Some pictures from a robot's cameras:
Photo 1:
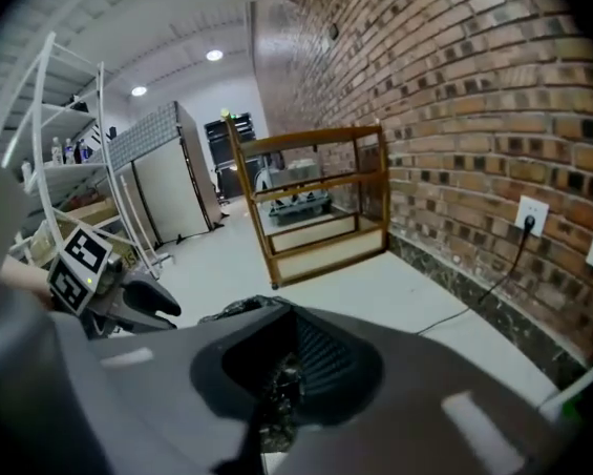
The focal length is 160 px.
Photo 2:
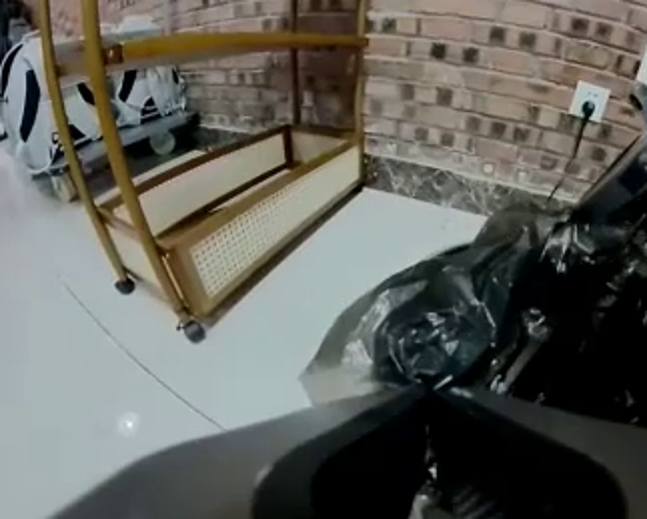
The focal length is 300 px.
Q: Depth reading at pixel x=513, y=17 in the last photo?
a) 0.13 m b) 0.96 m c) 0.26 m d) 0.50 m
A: d
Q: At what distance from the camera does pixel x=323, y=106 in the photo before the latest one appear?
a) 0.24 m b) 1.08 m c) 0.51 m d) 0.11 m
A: b
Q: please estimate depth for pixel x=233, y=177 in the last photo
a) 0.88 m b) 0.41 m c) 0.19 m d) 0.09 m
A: a
